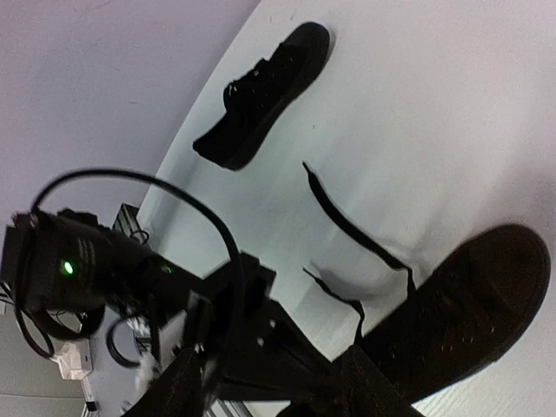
Question: Would you need to slide right to line up with the shoe at pixel 255,99? Answer yes or no.
Answer: No

Question: Along the approach direction, how far must the gripper still advance to reach the shoe at pixel 255,99 (mm)? Reply in plain English.
Answer: Approx. 337 mm.

Question: What's the image-vertical offset of the shoe at pixel 255,99 from the gripper's line in the wrist camera (mm)? Reply in plain English.
Answer: Shift 49 mm up to line up.

